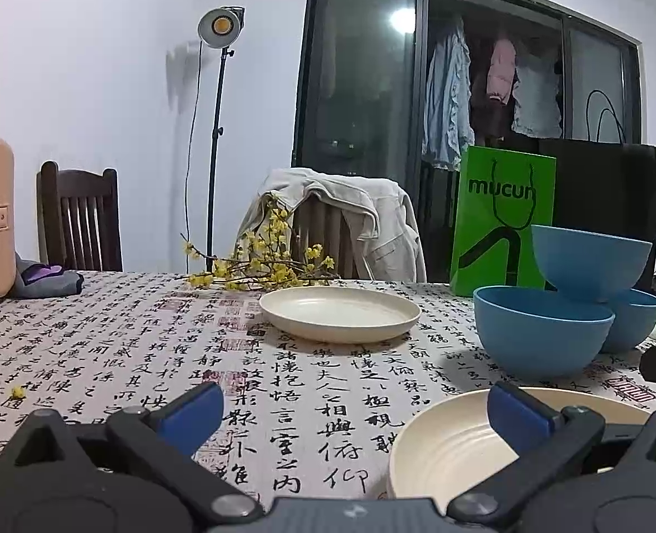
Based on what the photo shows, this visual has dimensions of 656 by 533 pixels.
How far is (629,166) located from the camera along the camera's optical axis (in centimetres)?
63.3

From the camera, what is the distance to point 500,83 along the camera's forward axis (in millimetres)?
2594

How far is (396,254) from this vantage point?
138.8 centimetres

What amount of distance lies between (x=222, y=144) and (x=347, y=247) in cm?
91.0

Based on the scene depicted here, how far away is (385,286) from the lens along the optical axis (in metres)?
0.79

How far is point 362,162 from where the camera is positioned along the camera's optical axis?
2.24m

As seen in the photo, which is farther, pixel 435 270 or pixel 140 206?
pixel 435 270

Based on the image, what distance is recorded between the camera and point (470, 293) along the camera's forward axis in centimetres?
73.1

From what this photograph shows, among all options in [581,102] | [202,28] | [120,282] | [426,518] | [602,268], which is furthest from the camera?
[581,102]

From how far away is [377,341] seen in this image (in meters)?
0.45

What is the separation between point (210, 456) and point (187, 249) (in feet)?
1.42

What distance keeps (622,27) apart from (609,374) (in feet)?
10.16

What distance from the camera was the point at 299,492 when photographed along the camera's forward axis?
20.3 centimetres

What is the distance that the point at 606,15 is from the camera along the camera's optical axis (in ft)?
6.69

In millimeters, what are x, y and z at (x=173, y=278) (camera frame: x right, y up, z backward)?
(-288, -21, -734)

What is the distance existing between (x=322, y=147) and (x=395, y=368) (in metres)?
1.96

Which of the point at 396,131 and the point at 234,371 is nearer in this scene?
the point at 234,371

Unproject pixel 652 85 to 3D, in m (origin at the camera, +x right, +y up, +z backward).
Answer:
(2.343, 1.376, -2.137)

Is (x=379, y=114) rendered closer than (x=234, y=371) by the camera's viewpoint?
No

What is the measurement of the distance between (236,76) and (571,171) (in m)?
1.69

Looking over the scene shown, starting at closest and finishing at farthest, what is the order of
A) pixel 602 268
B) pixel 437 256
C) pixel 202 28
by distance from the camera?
pixel 602 268
pixel 202 28
pixel 437 256

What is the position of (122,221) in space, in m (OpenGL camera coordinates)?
(-0.742, 0.167, -1.364)

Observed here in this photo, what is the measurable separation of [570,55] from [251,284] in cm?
275.0
